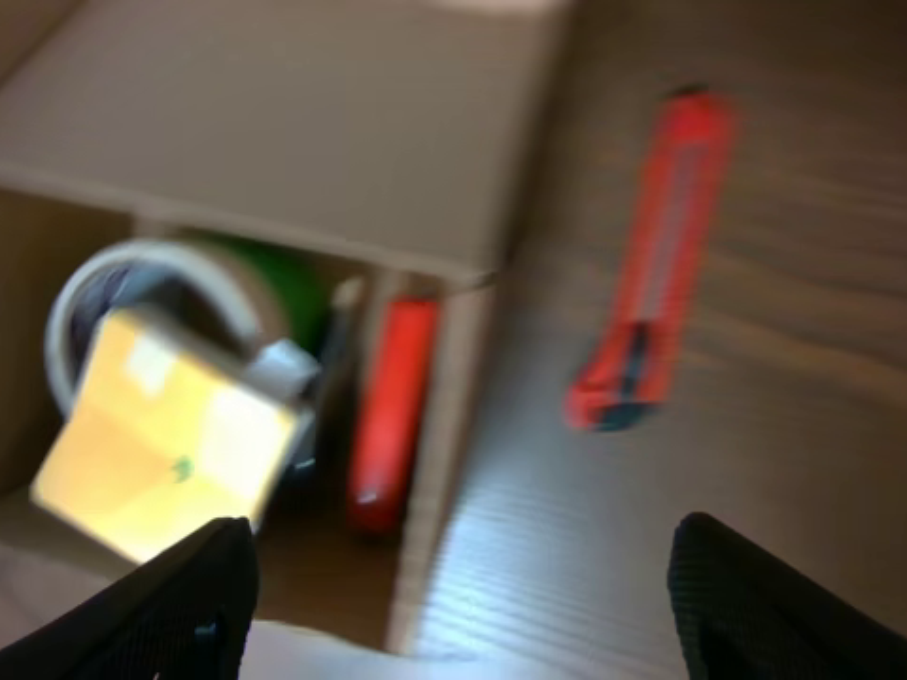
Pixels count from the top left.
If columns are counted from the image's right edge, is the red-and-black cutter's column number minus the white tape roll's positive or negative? Negative.
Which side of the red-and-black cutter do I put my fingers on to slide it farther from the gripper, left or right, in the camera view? Left.
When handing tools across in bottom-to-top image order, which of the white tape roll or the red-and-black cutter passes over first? The red-and-black cutter.
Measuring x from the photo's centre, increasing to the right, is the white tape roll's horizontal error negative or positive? Negative.
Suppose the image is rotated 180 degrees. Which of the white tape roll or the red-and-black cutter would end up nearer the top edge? The red-and-black cutter.
